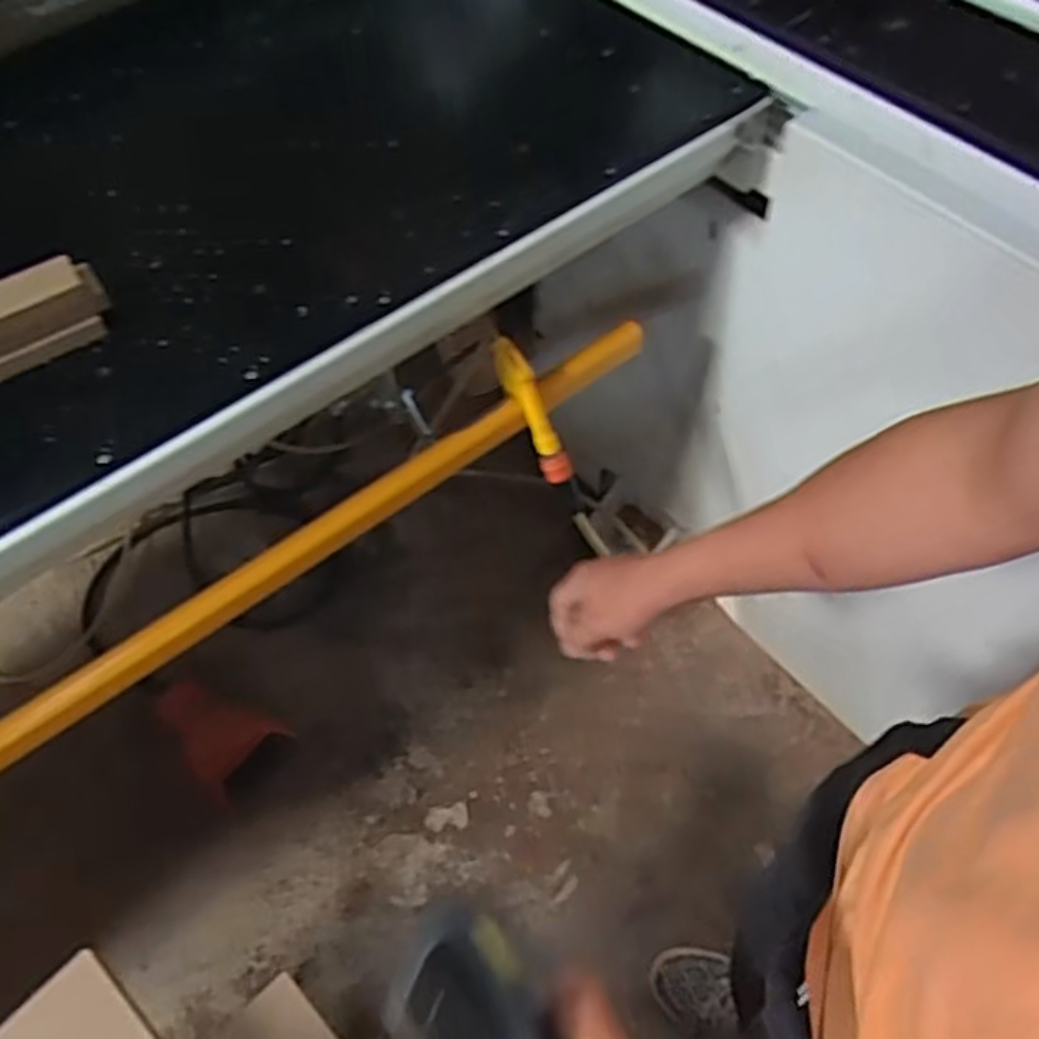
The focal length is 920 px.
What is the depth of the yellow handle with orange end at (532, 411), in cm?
95.4
